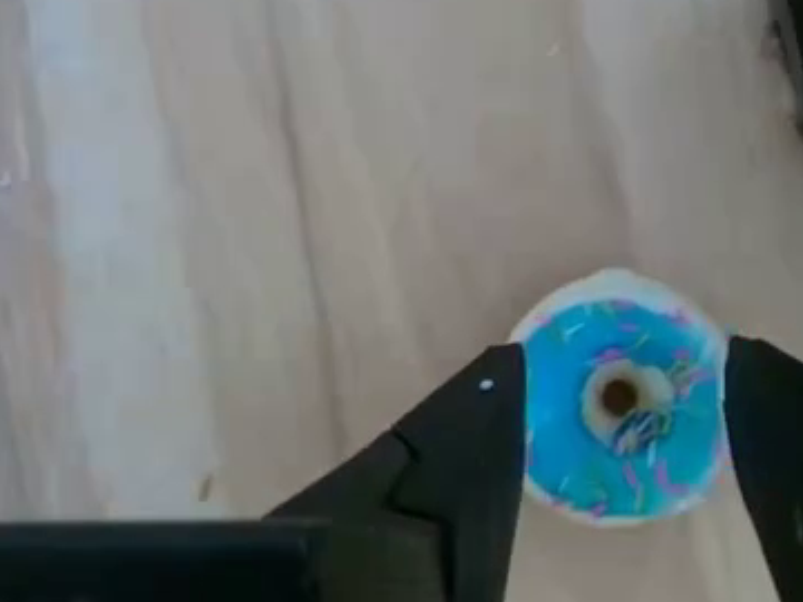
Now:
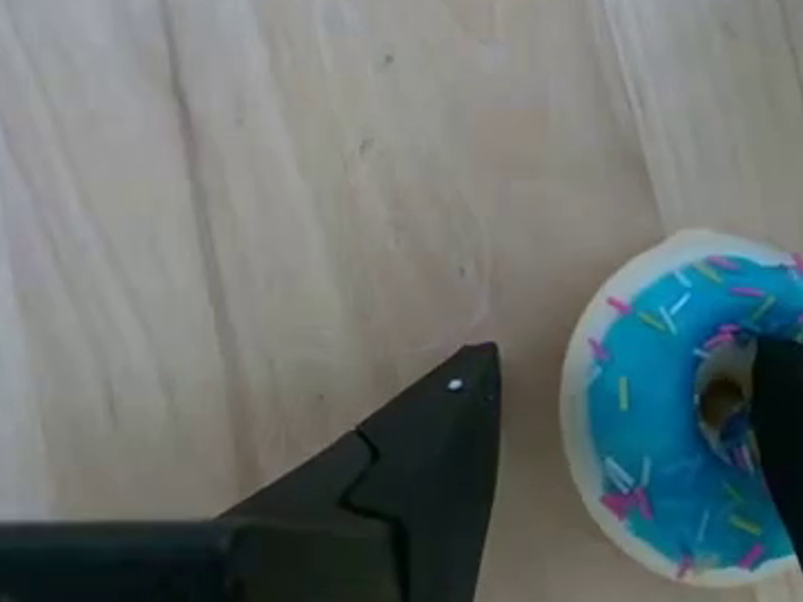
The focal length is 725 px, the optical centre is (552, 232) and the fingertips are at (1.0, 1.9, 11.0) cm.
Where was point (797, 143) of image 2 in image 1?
[740, 168]
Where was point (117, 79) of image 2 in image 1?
[246, 119]
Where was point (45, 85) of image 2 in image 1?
[200, 125]
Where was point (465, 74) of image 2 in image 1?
[488, 115]
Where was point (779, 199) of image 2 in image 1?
[723, 211]
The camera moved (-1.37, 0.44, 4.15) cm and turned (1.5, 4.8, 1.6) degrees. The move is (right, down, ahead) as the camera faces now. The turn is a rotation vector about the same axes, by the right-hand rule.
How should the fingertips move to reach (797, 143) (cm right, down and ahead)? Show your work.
Same point in image 1: (740, 168)
Lens distortion: small
Corrected for the turn = (740, 168) rotated by (-1.5, -4.8, -1.6) degrees = (675, 184)
Disparity in x = 675 - 797 = -122 px
Pixels from centre = 675 - 552 = 123 px
Depth = (focal length * move right - pixels from centre * move ahead) / disparity = (725 * (-1.37) - 123 * 4.15) / (-122) = (-993.25 - 510.45) / (-122) = -1503.7 / (-122) = 12.3 cm
Right of the camera = (x - centre x) * depth / focal length = (797 - 552) * 12.3 / 725 = 4.2 cm
Down from the camera = (y - centre y) * depth / focal length = (143 - 232) * 12.3 / 725 = -1.5 cm
From the fingertips = (right, down, depth) - fingertips = (4.2, -1.5, 12.3) - (1.0, 1.9, 11.0) = (3.2, -3.4, 1.3) cm
If I closed now, would that point be between the fingertips? no
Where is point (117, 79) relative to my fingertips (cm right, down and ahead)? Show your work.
Same point in image 1: (246, 119)
Lens distortion: small
Corrected for the turn = (246, 119) rotated by (-1.5, -4.8, -1.6) degrees = (170, 144)
Disparity in y = 144 - 79 = 65 px
Pixels from centre = 144 - 232 = -88 px
Depth = (focal length * move down - pixels from centre * move ahead) / disparity = (725 * 0.44 - (-88) * 4.15) / 65 = (319 - (-365.2)) / 65 = 684.2 / 65 = 10.5 cm
Right of the camera = (x - centre x) * depth / focal length = (117 - 552) * 10.5 / 725 = -6.3 cm
Down from the camera = (y - centre y) * depth / focal length = (79 - 232) * 10.5 / 725 = -2.2 cm
From the fingertips = (right, down, depth) - fingertips = (-6.3, -2.2, 10.5) - (1.0, 1.9, 11.0) = (-7.3, -4.1, -0.5) cm
If I closed now, would that point be between the fingertips? no
